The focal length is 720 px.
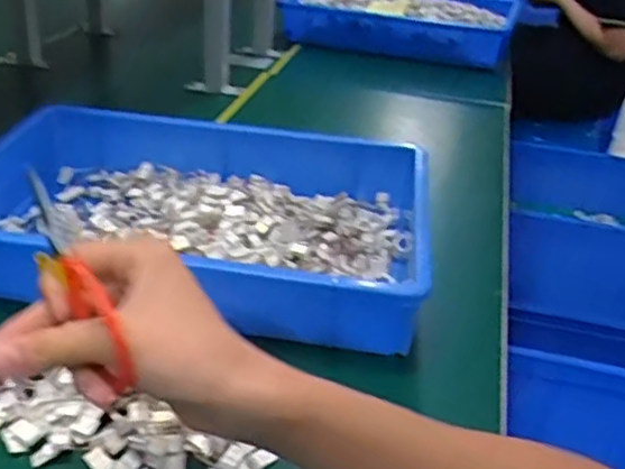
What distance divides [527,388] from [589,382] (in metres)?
0.09

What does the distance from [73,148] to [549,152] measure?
4.753ft

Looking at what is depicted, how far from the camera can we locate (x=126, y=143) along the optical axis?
81.8 centimetres

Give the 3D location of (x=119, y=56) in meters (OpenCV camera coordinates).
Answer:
(-0.385, -0.355, 1.425)

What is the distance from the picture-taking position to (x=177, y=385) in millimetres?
344

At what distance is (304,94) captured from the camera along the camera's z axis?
1396 mm

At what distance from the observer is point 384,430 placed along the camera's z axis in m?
0.38

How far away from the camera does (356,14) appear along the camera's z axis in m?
1.37

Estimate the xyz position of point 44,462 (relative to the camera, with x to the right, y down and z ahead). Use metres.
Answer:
(-0.174, 0.149, 0.462)

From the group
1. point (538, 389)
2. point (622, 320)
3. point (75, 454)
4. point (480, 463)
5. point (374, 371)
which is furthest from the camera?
point (622, 320)

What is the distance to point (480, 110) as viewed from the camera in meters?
1.17

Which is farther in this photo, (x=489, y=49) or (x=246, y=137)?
(x=489, y=49)

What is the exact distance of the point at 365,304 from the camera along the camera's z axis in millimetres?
551

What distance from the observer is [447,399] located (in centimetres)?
62.1

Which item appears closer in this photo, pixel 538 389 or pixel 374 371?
pixel 374 371

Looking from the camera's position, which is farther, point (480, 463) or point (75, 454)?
point (75, 454)

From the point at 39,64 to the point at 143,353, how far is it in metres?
0.99

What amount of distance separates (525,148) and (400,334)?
1543 millimetres

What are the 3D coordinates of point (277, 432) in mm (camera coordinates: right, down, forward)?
(-18, 100, 364)

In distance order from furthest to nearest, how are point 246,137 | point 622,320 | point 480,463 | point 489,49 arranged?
point 622,320 > point 489,49 > point 246,137 > point 480,463

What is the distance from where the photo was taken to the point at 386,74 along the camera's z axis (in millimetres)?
1329

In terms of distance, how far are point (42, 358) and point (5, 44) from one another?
3.308 feet

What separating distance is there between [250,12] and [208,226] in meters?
0.68
